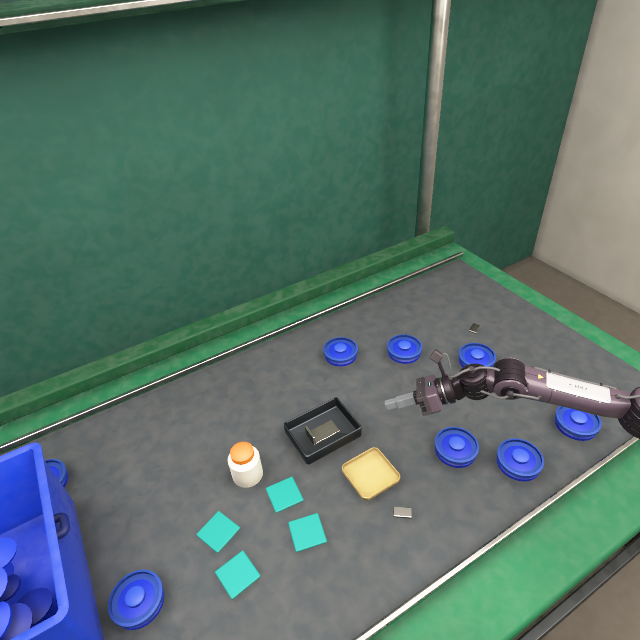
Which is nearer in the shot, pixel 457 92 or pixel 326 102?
pixel 326 102

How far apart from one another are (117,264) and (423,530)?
1534mm

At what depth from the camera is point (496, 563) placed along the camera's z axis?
3.969 feet

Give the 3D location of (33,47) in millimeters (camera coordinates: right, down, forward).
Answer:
(-880, -837, 1497)

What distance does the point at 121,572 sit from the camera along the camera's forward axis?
48.73 inches

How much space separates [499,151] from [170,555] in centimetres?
265.9

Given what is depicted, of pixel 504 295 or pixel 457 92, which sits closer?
pixel 504 295

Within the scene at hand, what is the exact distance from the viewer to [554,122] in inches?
116.40

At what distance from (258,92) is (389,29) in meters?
0.653

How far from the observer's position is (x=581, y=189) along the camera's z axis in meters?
3.098

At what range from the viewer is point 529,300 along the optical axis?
6.552 feet

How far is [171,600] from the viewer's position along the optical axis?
1179 millimetres

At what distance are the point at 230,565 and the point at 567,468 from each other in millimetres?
965

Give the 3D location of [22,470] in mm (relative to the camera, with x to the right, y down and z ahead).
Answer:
(-764, 387, 1252)

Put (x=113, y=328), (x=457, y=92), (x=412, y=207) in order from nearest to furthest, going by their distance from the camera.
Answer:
(x=113, y=328) < (x=457, y=92) < (x=412, y=207)

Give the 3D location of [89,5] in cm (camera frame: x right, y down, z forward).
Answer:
(-62.6, -85.4, 132.3)

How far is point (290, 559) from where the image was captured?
4.063 ft

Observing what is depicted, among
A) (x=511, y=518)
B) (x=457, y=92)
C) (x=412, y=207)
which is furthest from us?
(x=412, y=207)

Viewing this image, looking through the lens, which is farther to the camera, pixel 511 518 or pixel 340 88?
pixel 340 88

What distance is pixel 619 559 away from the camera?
5.875 ft

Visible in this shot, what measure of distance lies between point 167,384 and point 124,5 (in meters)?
1.163

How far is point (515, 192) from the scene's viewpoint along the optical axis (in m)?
3.123

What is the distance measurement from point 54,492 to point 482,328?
1.498 meters
